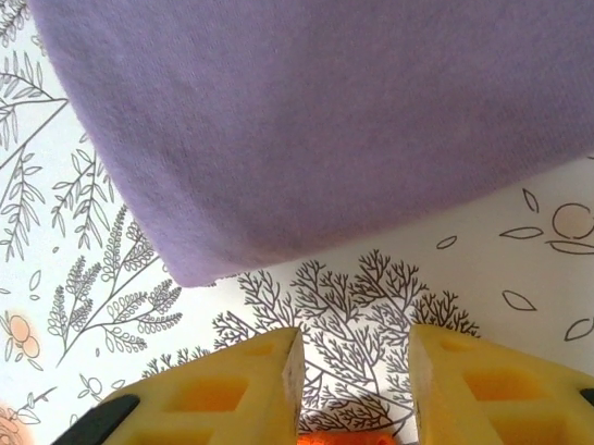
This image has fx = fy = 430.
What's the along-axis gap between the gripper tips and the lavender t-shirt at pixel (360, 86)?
The along-axis distance from the fingertips to the lavender t-shirt at pixel (360, 86) works out to 0.006 m.
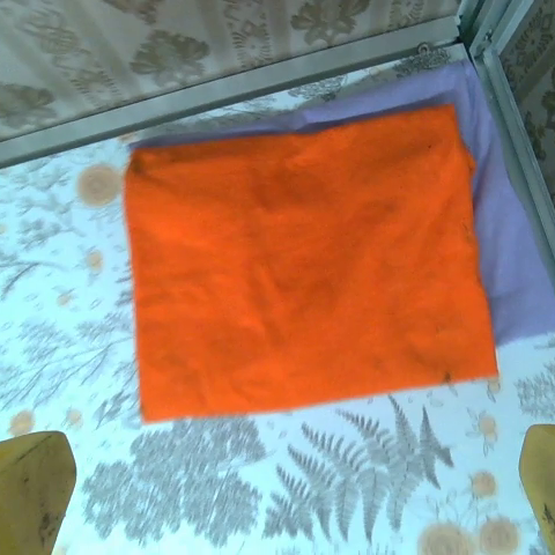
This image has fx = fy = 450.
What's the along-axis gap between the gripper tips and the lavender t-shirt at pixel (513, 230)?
The along-axis distance from the fingertips to the lavender t-shirt at pixel (513, 230) works out to 0.252 m.
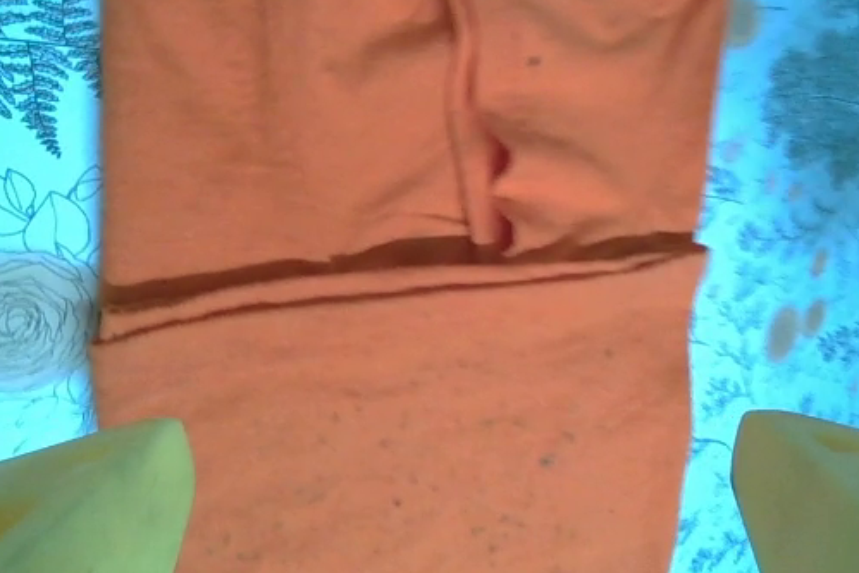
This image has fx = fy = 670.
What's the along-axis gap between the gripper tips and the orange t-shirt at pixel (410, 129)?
The along-axis distance from the fingertips to the orange t-shirt at pixel (410, 129) works out to 0.151 m.
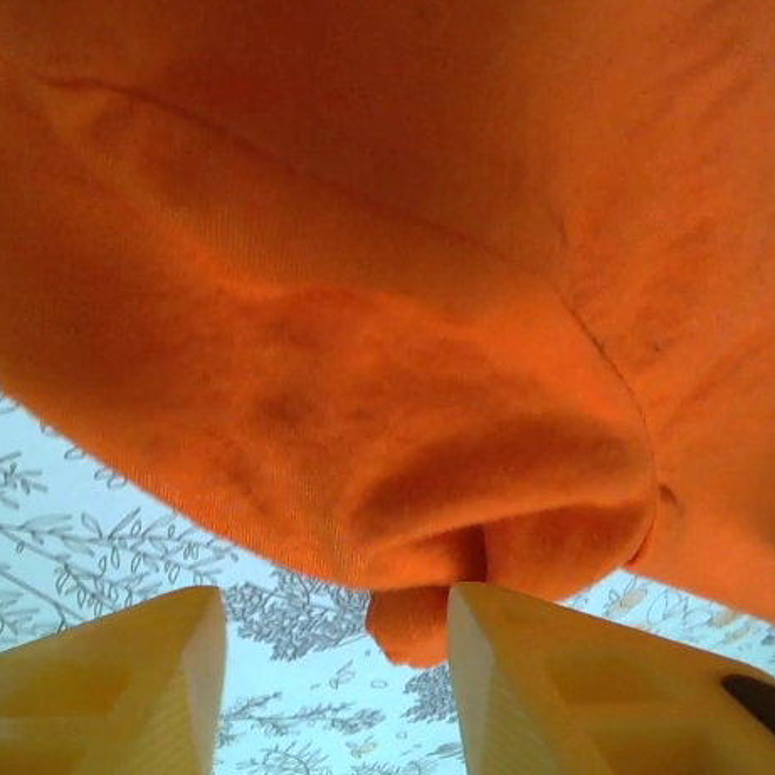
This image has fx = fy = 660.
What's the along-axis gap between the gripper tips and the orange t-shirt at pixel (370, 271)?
The along-axis distance from the fingertips to the orange t-shirt at pixel (370, 271) works out to 0.023 m.
